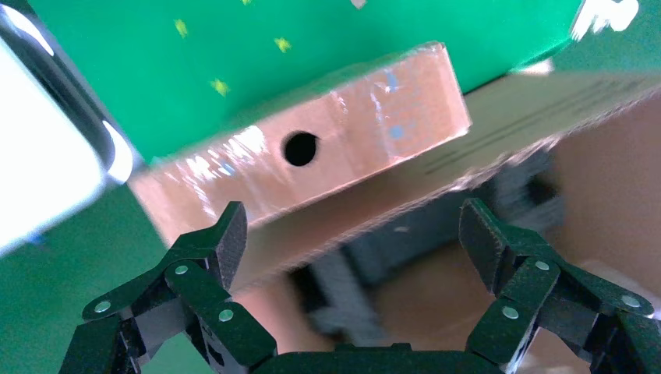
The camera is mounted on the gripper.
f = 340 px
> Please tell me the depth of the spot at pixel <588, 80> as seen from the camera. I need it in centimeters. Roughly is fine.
~29 cm
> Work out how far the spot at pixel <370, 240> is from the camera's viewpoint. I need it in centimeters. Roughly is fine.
~49 cm
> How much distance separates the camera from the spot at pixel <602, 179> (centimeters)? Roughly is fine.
~39 cm
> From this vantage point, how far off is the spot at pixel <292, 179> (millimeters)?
~188 mm
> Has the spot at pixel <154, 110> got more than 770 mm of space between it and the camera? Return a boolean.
false
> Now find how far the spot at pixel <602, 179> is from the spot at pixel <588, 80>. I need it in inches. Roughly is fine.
~6 in
